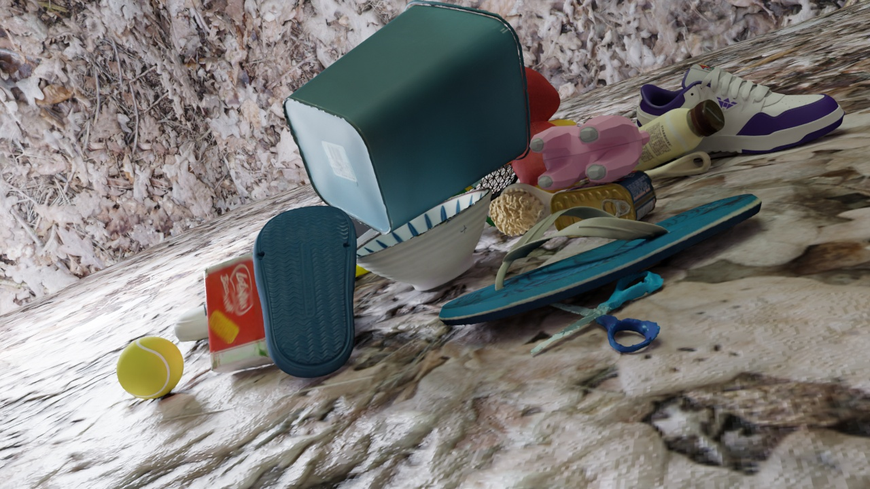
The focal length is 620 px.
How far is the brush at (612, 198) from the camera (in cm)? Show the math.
Opposite edges: (489, 209), (705, 171)
Physical span across the line of sight ≈ 27.0 cm
Span in the image = √((705 - 489)² + (209 - 171)²) = 219 px
Distance = focal length × physical span / span in the image = 620 × 27.0 / 219 = 76.4 cm
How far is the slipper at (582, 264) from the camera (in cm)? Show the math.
Opposite edges: (444, 323), (760, 203)
Physical span across the line of sight ≈ 28.9 cm
Span in the image = √((760 - 444)² + (323 - 203)²) = 338 px
Distance = focal length × physical span / span in the image = 620 × 28.9 / 338 = 53.0 cm
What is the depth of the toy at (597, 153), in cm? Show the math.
Opposite edges: (543, 161), (649, 139)
Physical span across the line of sight ≈ 11.9 cm
Span in the image = √((649 - 543)² + (161 - 139)²) = 108 px
Distance = focal length × physical span / span in the image = 620 × 11.9 / 108 = 68.3 cm
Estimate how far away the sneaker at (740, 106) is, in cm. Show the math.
Opposite edges: (641, 86), (830, 132)
Physical span across the line of sight ≈ 24.3 cm
Span in the image = √((830 - 641)² + (132 - 86)²) = 195 px
Distance = focal length × physical span / span in the image = 620 × 24.3 / 195 = 77.3 cm
